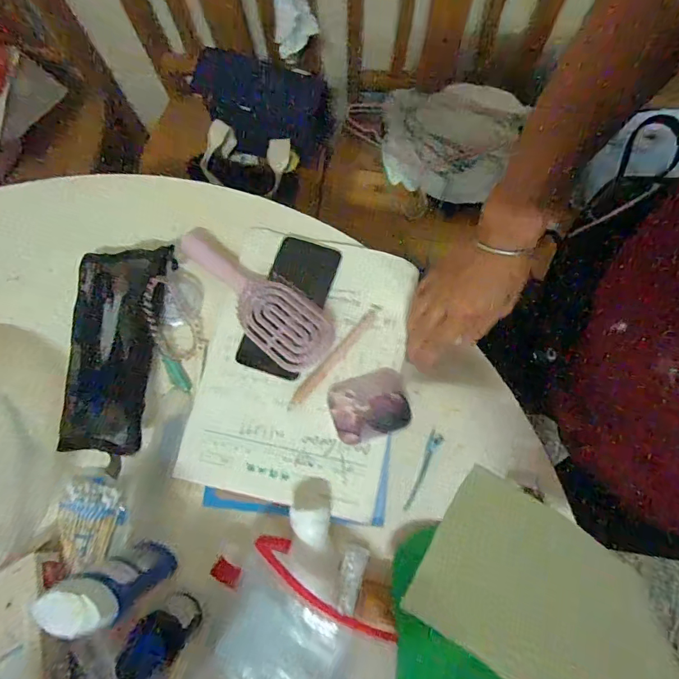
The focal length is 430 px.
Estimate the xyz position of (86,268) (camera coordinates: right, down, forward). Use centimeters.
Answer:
(-27.9, -7.8, 47.3)

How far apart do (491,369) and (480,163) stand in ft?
1.64

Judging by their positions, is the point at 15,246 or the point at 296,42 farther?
the point at 296,42

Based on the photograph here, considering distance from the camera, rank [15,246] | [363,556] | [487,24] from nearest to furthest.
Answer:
[363,556] < [15,246] < [487,24]

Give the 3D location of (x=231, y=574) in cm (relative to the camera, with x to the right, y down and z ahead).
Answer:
(-10.1, 21.9, 40.0)

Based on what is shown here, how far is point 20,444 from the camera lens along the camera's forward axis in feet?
1.50

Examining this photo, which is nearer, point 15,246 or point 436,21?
point 15,246

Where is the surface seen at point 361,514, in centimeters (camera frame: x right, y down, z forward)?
(2.3, 17.9, 43.8)

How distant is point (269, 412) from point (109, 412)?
163 mm

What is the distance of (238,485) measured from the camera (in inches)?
17.20

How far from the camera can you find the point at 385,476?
0.45 meters

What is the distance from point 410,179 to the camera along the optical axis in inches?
34.16

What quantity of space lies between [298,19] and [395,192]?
34.5 cm

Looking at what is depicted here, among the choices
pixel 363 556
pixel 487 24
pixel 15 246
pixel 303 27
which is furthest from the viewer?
pixel 487 24

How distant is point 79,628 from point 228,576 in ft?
0.42

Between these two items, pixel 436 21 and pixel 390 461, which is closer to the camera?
pixel 390 461

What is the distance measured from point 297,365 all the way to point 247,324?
0.07 m

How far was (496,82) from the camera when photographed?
33.17 inches

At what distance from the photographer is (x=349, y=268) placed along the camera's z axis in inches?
19.53

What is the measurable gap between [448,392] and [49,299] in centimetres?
47.6

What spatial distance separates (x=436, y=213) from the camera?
0.87 m

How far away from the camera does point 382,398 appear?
0.45m

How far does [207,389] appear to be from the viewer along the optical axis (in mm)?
454
